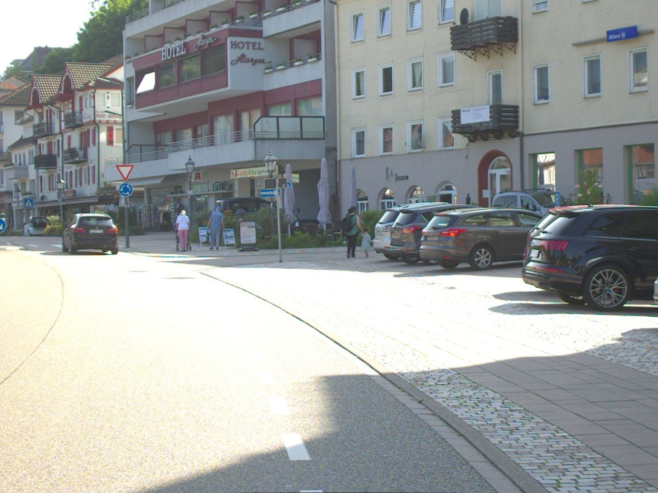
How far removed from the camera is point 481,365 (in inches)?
581

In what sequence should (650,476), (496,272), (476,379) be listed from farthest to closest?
(496,272) → (476,379) → (650,476)

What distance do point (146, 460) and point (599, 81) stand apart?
4836 cm

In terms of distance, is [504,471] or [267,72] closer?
[504,471]

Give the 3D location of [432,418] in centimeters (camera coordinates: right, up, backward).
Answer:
(81, -135, -1112)

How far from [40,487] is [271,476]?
55.0 inches

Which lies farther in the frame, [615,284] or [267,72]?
[267,72]

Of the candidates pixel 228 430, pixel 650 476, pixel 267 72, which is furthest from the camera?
pixel 267 72

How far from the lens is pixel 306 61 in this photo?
75.1 meters

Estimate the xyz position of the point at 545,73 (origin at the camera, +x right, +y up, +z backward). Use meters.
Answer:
(8.90, 7.09, -57.93)

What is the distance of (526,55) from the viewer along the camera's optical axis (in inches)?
2316

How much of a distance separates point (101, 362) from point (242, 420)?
455 centimetres

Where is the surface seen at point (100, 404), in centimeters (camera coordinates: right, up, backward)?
(-192, -132, -1183)

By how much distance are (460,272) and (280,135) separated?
125 ft

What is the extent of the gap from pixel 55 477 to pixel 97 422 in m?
2.32

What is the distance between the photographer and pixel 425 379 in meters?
13.7

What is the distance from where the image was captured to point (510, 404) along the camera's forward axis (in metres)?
11.7

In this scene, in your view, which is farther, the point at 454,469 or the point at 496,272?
the point at 496,272

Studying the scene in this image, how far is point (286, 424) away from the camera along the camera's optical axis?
10774mm

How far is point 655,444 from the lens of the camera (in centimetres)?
954

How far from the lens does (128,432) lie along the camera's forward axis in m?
10.2

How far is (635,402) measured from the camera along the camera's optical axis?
11.7m

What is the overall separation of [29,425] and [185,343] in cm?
688
